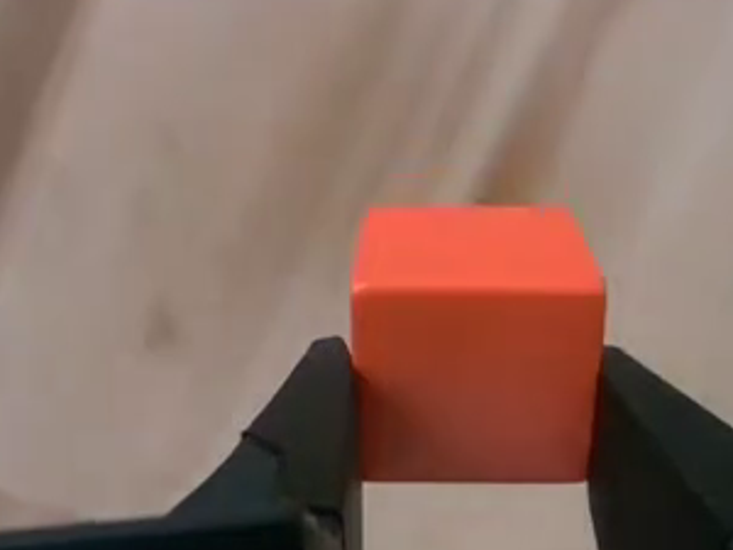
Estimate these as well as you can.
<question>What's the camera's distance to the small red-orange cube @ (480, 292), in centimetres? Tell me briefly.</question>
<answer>The small red-orange cube @ (480, 292) lies at roughly 8.9 centimetres from the camera.</answer>
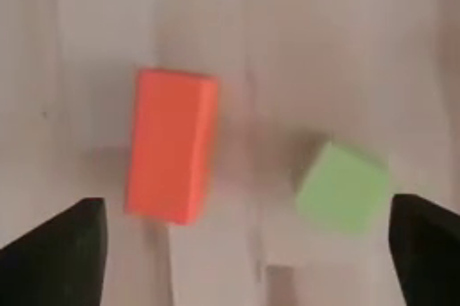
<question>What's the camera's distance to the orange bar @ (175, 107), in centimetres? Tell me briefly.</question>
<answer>The orange bar @ (175, 107) lies at roughly 23.6 centimetres from the camera.</answer>
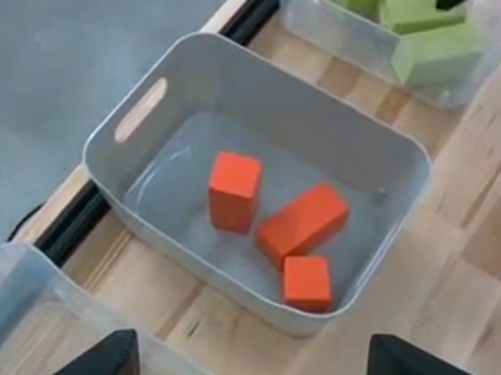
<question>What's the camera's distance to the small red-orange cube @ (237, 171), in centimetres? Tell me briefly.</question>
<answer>The small red-orange cube @ (237, 171) lies at roughly 37.7 centimetres from the camera.</answer>
